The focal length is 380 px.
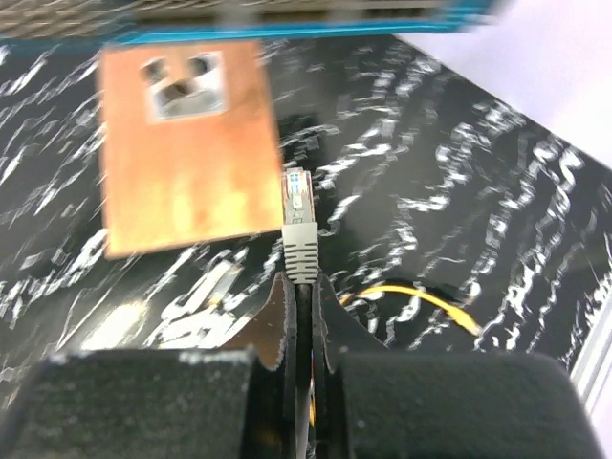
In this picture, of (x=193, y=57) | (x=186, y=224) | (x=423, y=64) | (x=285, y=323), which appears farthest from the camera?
(x=423, y=64)

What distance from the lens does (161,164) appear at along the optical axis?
0.480 meters

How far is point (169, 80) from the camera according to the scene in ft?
1.434

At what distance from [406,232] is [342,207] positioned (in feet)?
0.297

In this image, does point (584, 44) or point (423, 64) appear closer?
point (584, 44)

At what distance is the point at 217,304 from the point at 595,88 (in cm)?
54.0

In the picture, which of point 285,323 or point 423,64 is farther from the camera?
point 423,64

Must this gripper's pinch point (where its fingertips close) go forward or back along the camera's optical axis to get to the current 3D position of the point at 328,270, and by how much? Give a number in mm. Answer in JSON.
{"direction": "forward", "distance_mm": 321}

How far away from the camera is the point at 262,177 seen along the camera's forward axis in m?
0.487

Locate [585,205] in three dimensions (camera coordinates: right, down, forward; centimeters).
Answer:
(38.9, -4.0, 52.2)

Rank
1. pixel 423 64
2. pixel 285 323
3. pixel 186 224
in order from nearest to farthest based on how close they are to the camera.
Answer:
pixel 285 323 → pixel 186 224 → pixel 423 64

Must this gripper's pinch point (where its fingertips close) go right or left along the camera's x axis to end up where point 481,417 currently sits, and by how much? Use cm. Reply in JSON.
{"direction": "right", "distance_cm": 1.6}

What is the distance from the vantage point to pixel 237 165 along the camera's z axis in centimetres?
48.8

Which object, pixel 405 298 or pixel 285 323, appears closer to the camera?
pixel 285 323

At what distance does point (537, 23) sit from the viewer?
0.446m

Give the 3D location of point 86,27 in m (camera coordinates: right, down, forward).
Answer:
(-0.118, -0.109, 0.196)

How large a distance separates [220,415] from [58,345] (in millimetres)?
495

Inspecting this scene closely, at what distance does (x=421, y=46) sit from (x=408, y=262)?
1.124 feet

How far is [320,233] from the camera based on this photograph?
0.483 metres

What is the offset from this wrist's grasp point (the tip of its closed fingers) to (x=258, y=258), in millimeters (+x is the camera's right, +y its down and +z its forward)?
(-62, 12, 318)

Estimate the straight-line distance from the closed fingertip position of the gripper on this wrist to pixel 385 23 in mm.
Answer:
191

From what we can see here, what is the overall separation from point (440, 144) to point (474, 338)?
0.266 m

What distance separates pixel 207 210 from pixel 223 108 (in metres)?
0.148

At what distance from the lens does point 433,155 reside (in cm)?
52.7

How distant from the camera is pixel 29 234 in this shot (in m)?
0.455

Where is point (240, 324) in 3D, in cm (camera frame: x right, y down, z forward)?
(-8.1, 10.7, 43.9)

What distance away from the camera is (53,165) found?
0.482m
